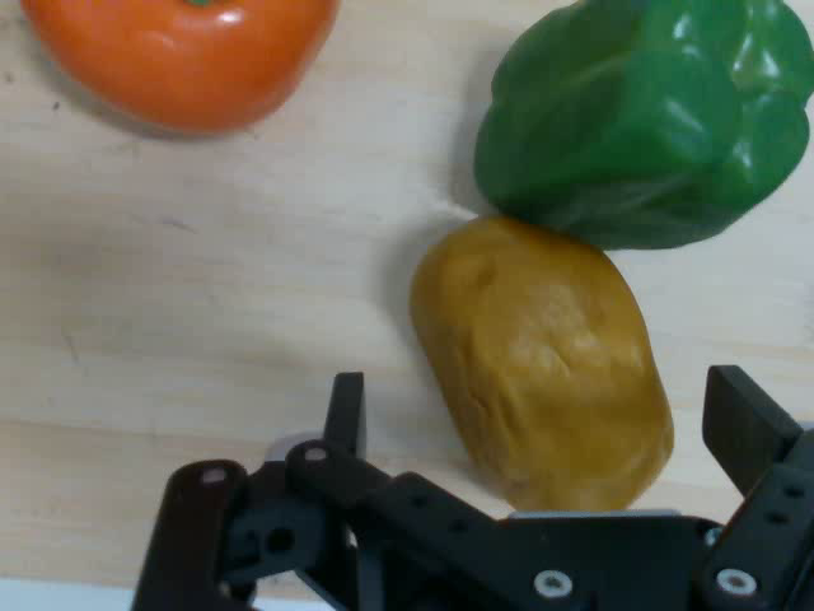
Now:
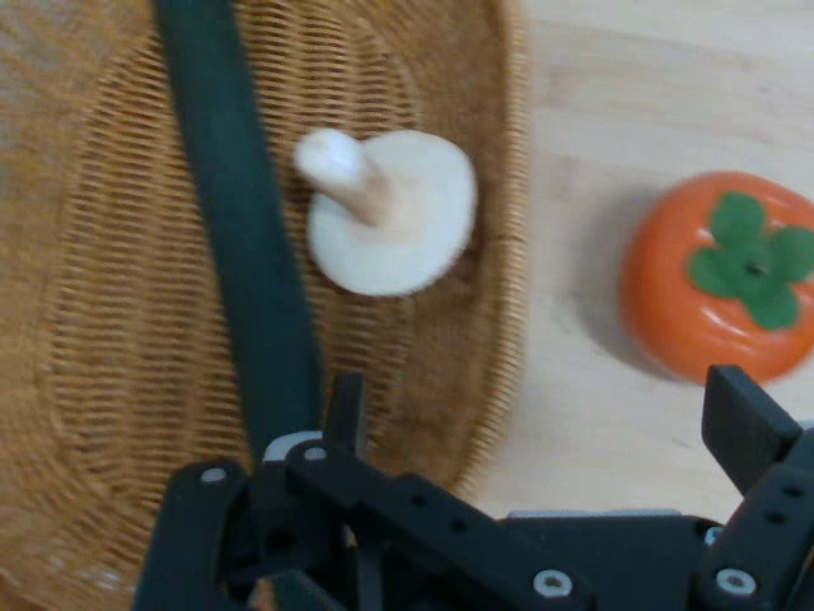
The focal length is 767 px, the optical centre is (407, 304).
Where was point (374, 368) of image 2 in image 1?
out of view
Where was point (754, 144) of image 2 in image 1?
out of view
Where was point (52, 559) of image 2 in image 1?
out of view
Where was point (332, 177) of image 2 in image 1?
out of view
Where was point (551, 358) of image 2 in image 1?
out of view
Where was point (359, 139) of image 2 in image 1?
out of view
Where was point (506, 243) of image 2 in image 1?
out of view
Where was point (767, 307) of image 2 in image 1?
out of view
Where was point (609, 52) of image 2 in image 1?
out of view
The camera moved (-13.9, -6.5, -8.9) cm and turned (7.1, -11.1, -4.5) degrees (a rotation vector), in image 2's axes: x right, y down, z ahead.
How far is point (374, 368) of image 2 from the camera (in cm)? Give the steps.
Same point in image 1: out of view, so can't triangulate
Depth ≈ 34.3 cm
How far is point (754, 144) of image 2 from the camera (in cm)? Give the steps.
Same point in image 1: out of view, so can't triangulate
Depth ≈ 36.2 cm
